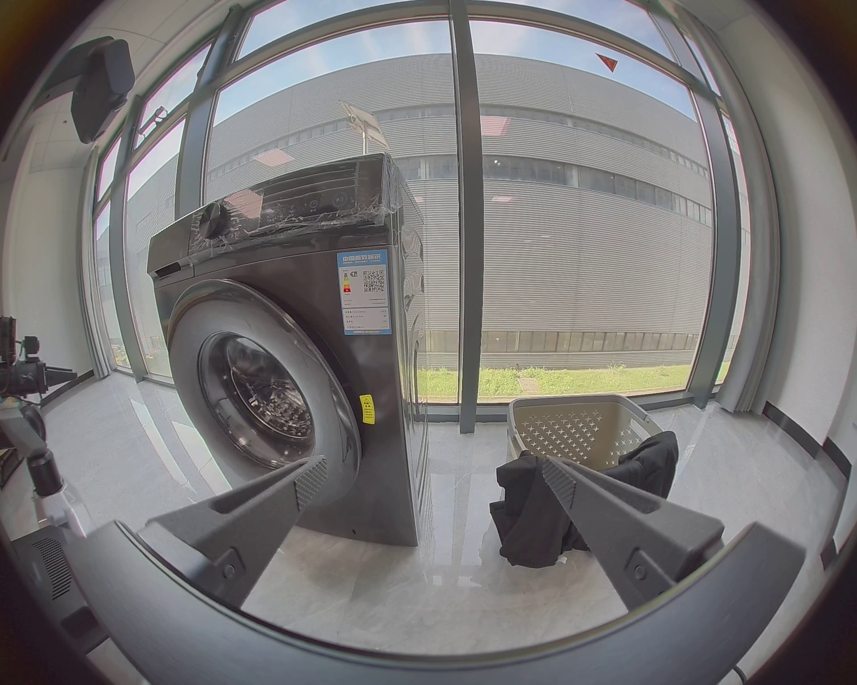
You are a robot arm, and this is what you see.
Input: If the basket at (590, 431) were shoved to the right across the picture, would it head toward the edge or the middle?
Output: the edge
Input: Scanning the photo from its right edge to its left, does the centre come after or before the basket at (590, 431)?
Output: after
